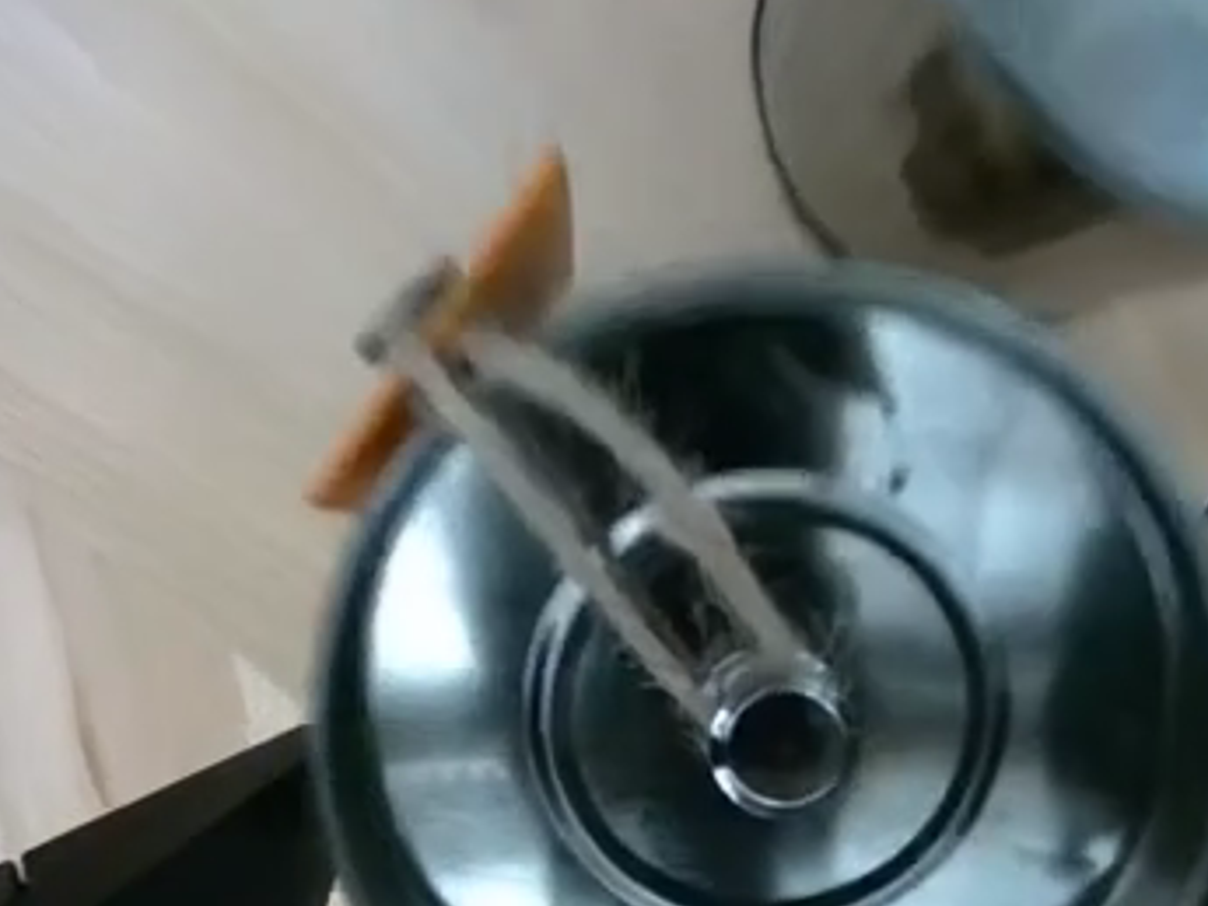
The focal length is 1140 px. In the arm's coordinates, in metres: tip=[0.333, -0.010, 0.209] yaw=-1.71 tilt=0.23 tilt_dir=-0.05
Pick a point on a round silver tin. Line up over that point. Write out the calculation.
Round silver tin: at (782, 729)
Going straight down, the gripper lands at: (752, 780)
Offset right in the image ≈ 0.000 m
Offset up in the image ≈ 0.012 m
Image right, in the arm's axes = (cos(yaw), sin(yaw)) = (cos(-1.71), sin(-1.71)) = (-0.139, -0.990)
Image up, in the arm's axes = (-sin(yaw), cos(yaw)) = (0.990, -0.139)
Move = offset right * image right + offset up * image up = 0.000 * (-0.139, -0.990) + 0.012 * (0.990, -0.139) = (0.012, -0.002) m
Goal = tip + move = (0.333, -0.010) + (0.012, -0.002) = (0.345, -0.012) m
Distance to move = sqrt(0.012^2 + (-0.002)^2) = 0.012 m
Lined up before the move (within 0.02 m)? 0.012 < 0.02, so yes
